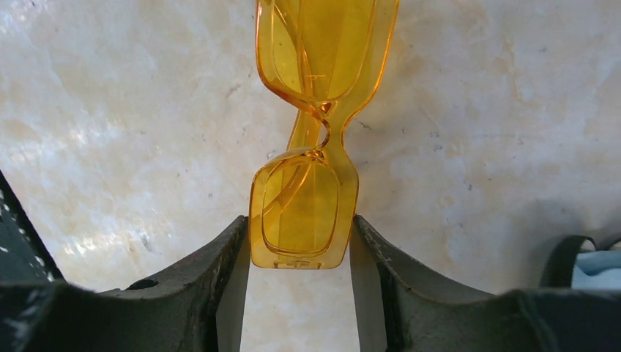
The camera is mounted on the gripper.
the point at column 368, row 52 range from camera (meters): 0.106
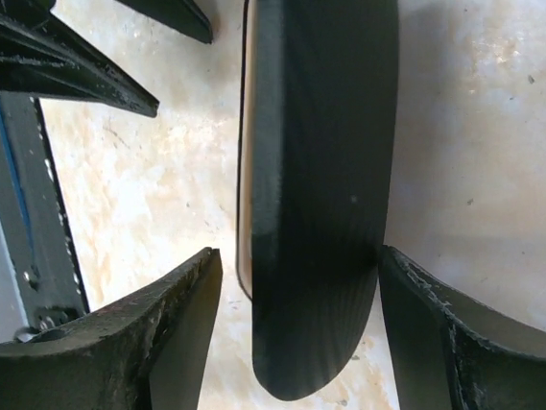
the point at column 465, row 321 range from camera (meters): 0.081
